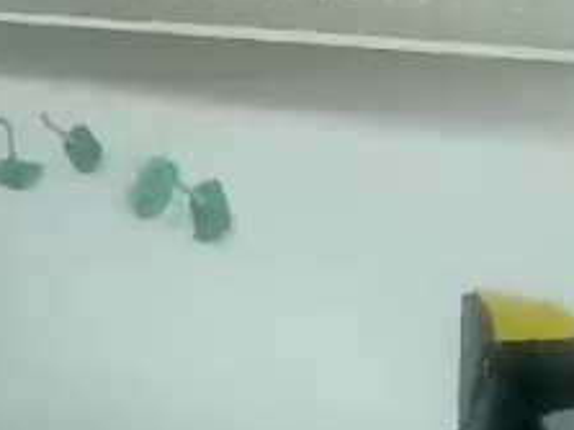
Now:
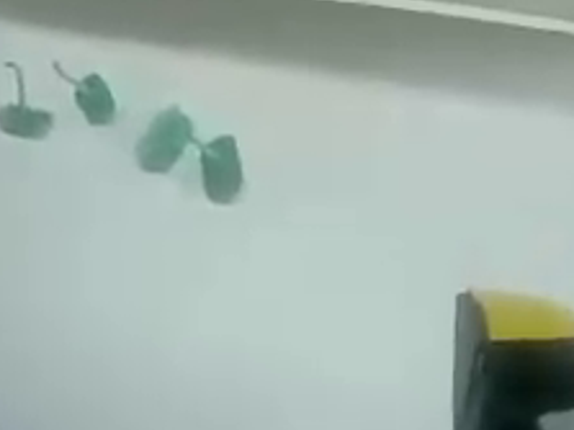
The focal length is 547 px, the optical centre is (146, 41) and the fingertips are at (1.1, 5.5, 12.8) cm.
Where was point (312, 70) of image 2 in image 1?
[294, 112]
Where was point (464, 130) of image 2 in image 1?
[443, 161]
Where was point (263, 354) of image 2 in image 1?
[259, 388]
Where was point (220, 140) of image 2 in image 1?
[206, 184]
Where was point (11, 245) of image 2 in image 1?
[9, 293]
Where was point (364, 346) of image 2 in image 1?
[357, 375]
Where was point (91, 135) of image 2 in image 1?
[81, 184]
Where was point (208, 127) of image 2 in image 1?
[194, 173]
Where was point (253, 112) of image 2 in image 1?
[240, 156]
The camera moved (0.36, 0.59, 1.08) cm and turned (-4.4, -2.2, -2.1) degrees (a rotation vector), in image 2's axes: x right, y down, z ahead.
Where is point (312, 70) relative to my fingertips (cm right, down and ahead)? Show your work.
In image 1: (294, 112)
Lens distortion: small
Corrected for the turn = (294, 112) rotated by (4.4, 2.2, 2.1) degrees = (314, 76)
Shift in y = 76 − 70 = 6 px, too small to triangulate
Estimated depth ≈ 37.1 cm
Right of the camera ≈ 11.7 cm
Down from the camera ≈ 2.0 cm
From the fingertips = (right, down, depth) − fingertips = (11.7, 2.0, 37.1) − (1.1, 5.5, 12.8) = (10.6, -3.5, 24.3) cm
If I closed now, would that point be between the fingertips? no
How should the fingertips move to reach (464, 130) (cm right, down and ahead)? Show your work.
In image 1: (443, 161)
Lens distortion: too large to triangulate
Estimated depth ≈ 29.7 cm
Right of the camera ≈ 19.9 cm
Down from the camera ≈ 5.5 cm
From the fingertips = (right, down, depth) − fingertips = (19.9, 5.5, 29.7) − (1.1, 5.5, 12.8) = (18.8, 0.0, 16.9) cm
If I closed now, would that point be between the fingertips? no
